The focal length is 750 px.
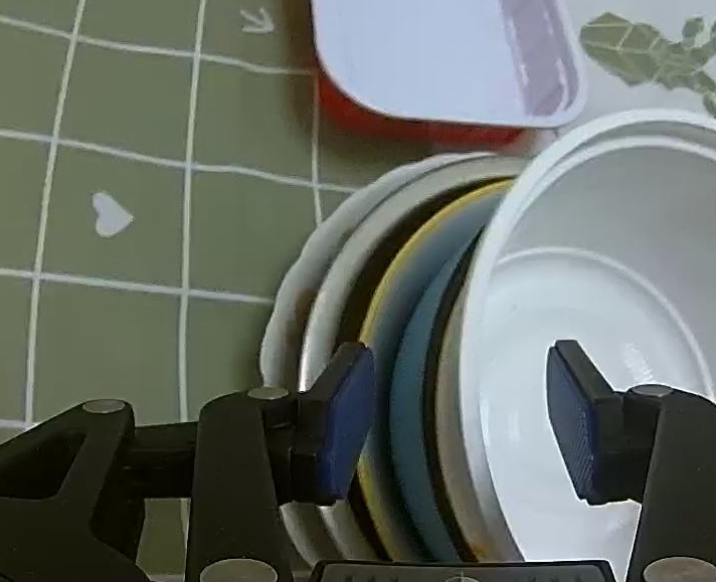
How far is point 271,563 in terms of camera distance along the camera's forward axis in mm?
69

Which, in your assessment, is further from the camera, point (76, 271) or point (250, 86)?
point (250, 86)

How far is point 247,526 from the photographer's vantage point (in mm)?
75

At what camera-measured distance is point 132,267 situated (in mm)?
245

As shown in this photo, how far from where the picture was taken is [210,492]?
0.268ft

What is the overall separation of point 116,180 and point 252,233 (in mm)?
52

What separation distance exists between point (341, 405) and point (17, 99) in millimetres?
197

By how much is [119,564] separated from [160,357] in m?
0.18

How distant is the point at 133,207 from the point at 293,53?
0.10m

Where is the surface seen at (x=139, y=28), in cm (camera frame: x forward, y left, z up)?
(27.2, 8.7, 9.8)

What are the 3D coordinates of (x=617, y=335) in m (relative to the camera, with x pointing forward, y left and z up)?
(0.199, -0.071, -0.013)

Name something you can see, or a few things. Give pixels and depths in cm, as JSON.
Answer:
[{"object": "deep white bowl", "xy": [658, 258], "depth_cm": 19.7}, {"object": "red underside", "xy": [406, 129], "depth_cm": 28.3}]

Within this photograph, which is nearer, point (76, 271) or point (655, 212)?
point (655, 212)

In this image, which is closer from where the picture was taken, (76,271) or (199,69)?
(76,271)

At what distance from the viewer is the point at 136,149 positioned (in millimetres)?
258

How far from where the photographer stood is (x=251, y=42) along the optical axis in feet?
0.95

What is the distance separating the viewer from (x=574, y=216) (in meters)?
0.19

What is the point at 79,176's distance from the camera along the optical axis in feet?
0.81
